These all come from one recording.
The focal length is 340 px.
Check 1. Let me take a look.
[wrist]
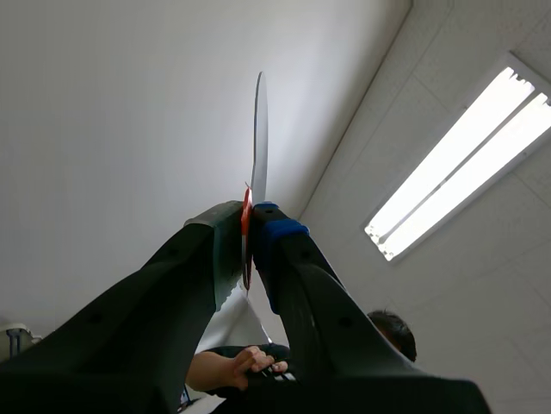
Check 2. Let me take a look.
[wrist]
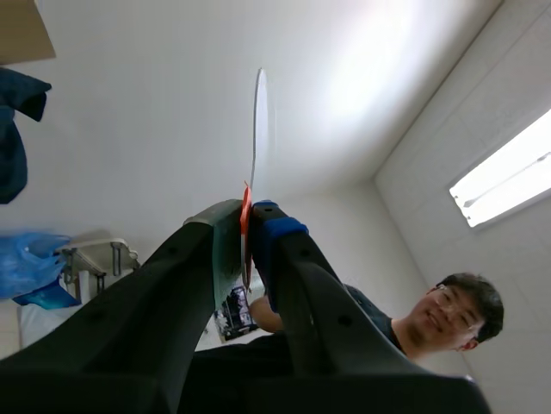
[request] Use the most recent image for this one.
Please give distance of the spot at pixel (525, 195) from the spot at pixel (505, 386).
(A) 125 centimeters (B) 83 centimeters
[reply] A
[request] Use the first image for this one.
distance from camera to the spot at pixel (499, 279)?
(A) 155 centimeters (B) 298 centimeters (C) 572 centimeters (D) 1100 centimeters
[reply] A
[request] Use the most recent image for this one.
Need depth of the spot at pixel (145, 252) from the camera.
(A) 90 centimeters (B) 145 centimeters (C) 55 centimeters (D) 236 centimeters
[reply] D
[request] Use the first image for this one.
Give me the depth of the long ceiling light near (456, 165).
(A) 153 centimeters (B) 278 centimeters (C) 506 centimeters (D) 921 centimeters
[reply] A
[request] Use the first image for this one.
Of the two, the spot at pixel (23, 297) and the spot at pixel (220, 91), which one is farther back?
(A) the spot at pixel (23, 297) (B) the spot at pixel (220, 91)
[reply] A
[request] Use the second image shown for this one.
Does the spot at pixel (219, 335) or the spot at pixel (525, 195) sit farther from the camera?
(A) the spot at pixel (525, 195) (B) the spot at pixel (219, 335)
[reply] B
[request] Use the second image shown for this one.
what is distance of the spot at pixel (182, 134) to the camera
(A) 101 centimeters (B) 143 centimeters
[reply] B
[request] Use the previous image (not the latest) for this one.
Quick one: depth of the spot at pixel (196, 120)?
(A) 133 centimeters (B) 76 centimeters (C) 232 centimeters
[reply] A
